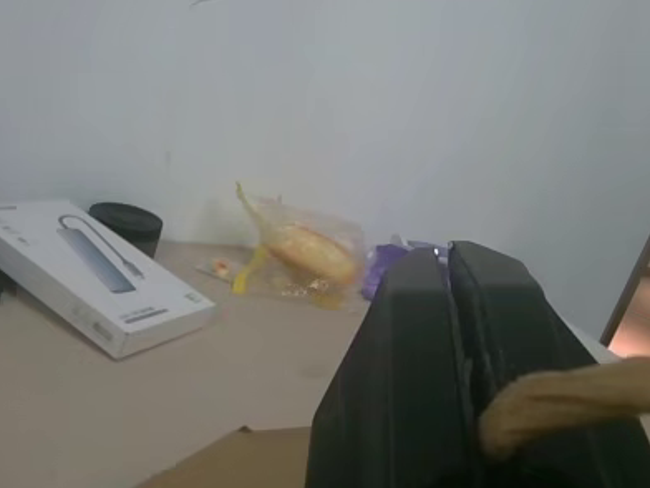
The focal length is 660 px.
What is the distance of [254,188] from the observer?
698 millimetres

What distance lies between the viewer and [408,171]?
0.803 m

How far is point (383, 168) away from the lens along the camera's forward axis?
0.782m

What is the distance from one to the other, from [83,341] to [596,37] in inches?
30.11

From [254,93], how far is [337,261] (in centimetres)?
18.6

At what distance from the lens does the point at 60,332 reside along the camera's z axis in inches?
18.09

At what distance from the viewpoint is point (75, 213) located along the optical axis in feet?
1.817

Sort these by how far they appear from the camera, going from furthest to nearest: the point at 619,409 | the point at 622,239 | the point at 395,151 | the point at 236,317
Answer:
1. the point at 622,239
2. the point at 395,151
3. the point at 236,317
4. the point at 619,409

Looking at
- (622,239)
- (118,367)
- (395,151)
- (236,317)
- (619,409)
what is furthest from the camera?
(622,239)

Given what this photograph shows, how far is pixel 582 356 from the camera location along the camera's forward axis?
0.223 feet

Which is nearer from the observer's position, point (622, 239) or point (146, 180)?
point (146, 180)

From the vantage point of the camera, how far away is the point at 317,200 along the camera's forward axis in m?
0.748

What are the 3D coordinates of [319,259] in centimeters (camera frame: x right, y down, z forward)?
(-0.5, 1.5, 62.3)

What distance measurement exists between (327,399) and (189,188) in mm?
607

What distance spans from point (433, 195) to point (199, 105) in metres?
0.340

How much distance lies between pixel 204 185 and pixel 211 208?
0.090ft

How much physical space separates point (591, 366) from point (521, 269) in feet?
0.054

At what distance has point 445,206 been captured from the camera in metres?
0.858

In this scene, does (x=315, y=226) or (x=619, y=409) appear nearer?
(x=619, y=409)

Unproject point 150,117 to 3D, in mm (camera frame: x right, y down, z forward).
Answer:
(-158, -116, 610)

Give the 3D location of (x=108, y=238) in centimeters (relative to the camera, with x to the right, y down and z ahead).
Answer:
(-17.2, -0.5, 54.1)

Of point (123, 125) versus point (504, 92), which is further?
point (504, 92)

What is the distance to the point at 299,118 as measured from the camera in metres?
0.693
